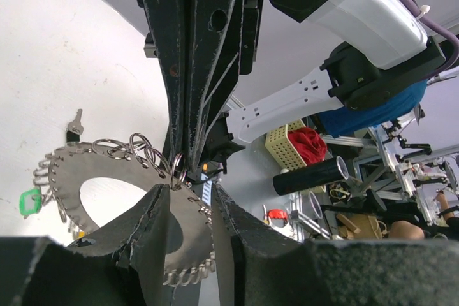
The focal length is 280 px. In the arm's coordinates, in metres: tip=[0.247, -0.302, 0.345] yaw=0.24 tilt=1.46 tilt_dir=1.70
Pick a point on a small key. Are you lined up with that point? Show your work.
Small key: at (74, 127)
Spot straight below the gripper: (15, 262)
Error right in the picture ≈ 0.023 m
Error up in the picture ≈ 0.218 m
Picture right, in the arm's axes = (cos(yaw), sin(yaw)) = (cos(0.24), sin(0.24)) = (0.971, 0.238)
Picture up, in the arm's axes = (-sin(yaw), cos(yaw)) = (-0.238, 0.971)
Move = error right × picture right + error up × picture up = 0.023 × (0.971, 0.238) + 0.218 × (-0.238, 0.971) = (-0.030, 0.217) m
New position = tip + move = (0.247, -0.302) + (-0.030, 0.217) = (0.217, -0.085) m
Length of the move = √((-0.030)² + 0.217²) = 0.219 m
Lined up (within 0.02 m)? 0.219 ≥ 0.02, so no
